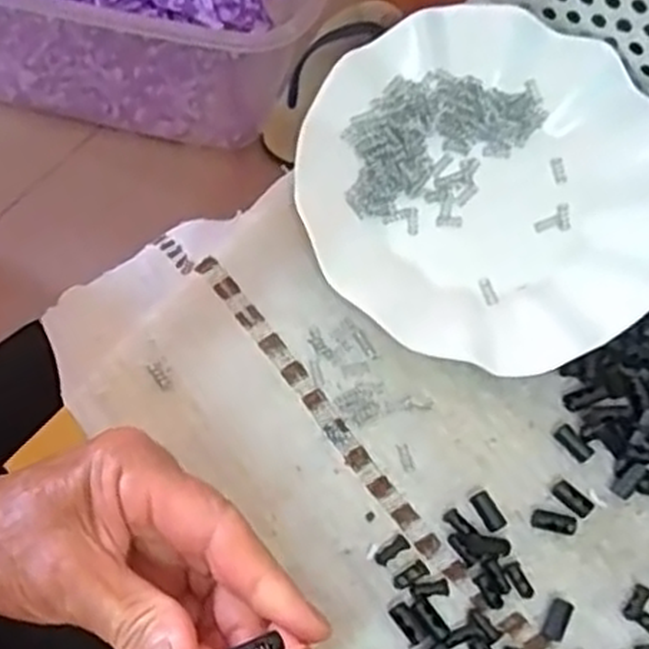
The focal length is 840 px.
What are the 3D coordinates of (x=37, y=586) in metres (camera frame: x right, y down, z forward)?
(-0.093, 0.086, 0.256)

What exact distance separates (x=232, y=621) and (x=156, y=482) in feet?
0.175

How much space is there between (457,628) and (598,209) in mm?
219

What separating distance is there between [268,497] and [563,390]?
0.498ft

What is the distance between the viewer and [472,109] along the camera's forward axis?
1.504ft

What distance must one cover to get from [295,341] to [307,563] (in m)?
0.107

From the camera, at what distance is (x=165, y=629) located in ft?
0.819

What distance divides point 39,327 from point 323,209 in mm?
221

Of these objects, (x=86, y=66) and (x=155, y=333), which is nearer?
(x=155, y=333)

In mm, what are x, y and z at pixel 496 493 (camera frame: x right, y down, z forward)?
(78, 81, 412)

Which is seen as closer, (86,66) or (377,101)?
(377,101)

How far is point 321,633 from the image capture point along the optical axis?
26.5 centimetres

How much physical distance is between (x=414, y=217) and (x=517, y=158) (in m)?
0.063

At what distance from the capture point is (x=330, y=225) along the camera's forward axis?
0.419 metres

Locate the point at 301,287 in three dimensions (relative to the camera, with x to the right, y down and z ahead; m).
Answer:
(-0.014, -0.018, 0.428)

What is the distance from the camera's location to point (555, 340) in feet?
1.383

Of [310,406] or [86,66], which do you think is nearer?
[310,406]

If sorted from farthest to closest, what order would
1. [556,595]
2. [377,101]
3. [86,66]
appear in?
[86,66], [377,101], [556,595]

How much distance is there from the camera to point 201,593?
295mm

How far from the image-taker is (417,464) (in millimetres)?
410

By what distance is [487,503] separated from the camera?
1.326 ft

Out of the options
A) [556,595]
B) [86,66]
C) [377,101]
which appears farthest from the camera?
[86,66]

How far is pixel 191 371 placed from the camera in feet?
1.319
